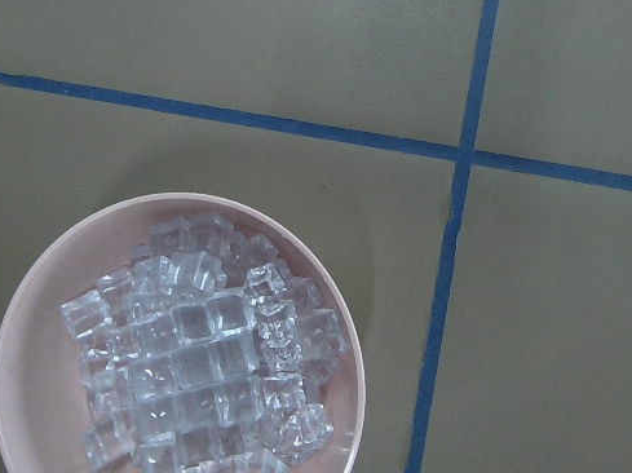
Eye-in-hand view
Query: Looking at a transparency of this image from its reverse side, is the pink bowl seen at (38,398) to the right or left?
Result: Right.
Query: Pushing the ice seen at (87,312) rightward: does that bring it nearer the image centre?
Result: Yes.
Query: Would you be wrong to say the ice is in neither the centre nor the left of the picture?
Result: Yes.
